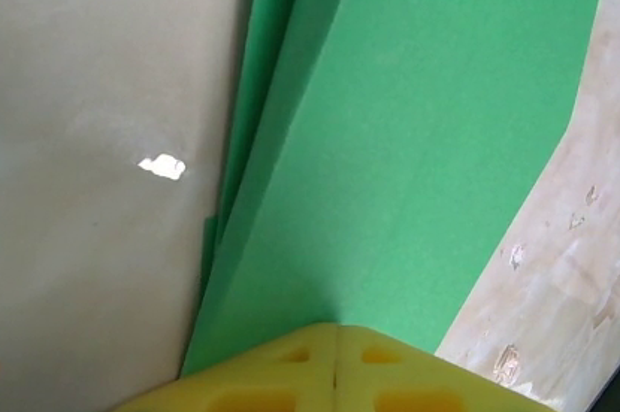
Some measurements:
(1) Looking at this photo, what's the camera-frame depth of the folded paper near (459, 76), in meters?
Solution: About 0.092 meters.
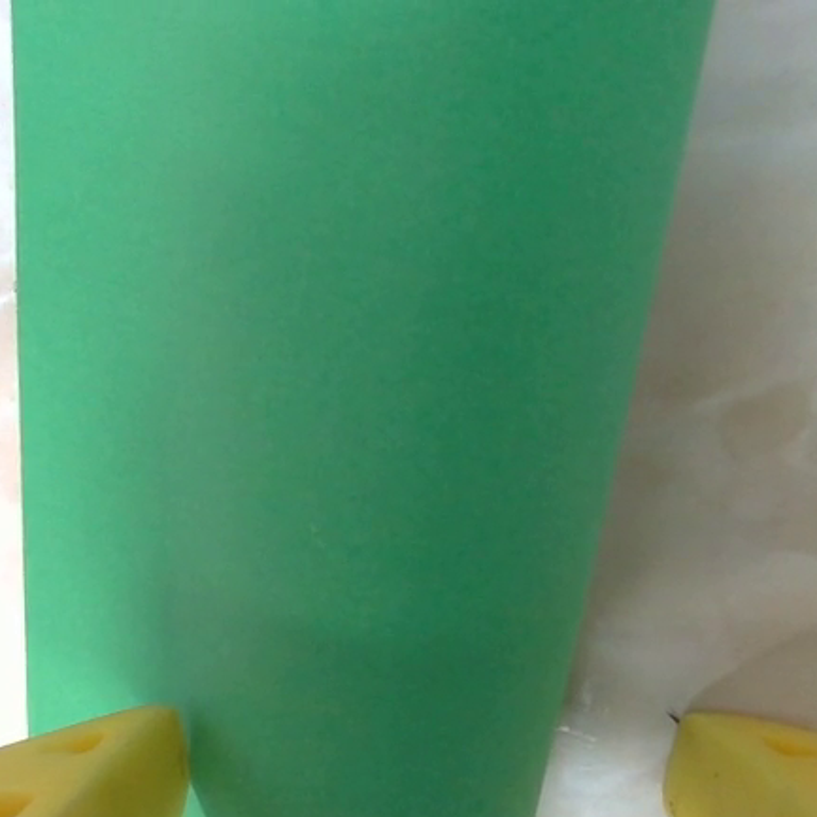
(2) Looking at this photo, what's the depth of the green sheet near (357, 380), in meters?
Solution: About 0.074 meters.
